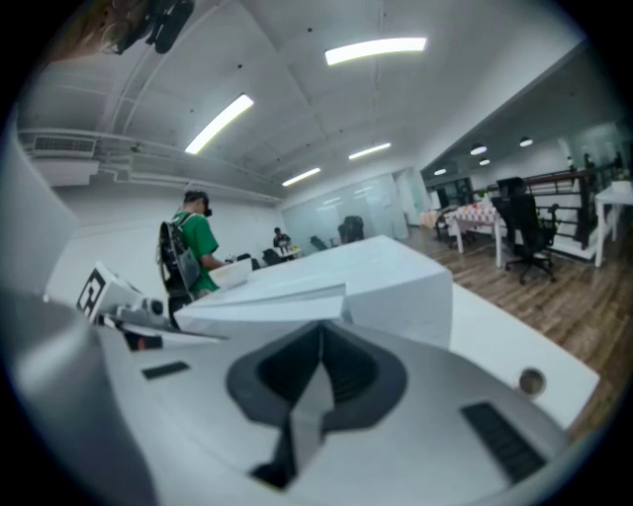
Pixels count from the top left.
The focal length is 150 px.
Prompt: For the spot at pixel (249, 349) and the spot at pixel (417, 147), whose distance to the camera is larger?
Response: the spot at pixel (417, 147)

Prompt: What is the direct line distance between the spot at pixel (396, 178) and the spot at pixel (417, 147)? A rough figure will do.
Response: approximately 1.3m

Prompt: Checking: how far is the spot at pixel (366, 140) from my camera right now? A rough figure will do.
Response: approximately 4.2m

